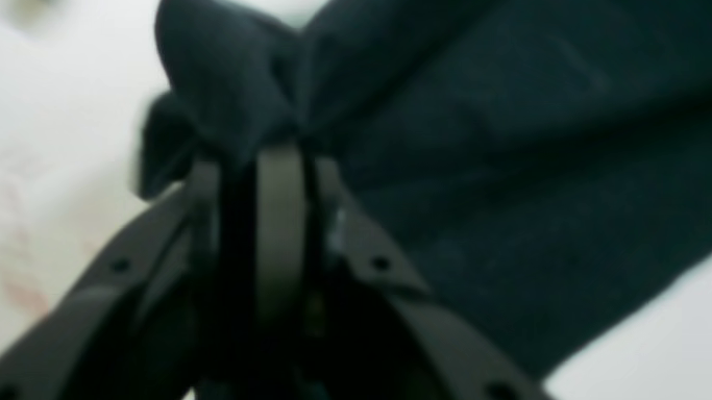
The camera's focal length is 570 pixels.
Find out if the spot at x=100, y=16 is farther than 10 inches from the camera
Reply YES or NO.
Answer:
YES
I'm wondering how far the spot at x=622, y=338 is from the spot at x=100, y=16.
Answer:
~45.0 centimetres
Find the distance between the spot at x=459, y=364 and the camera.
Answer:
~6.7 centimetres
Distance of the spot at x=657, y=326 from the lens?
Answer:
~31.6 centimetres
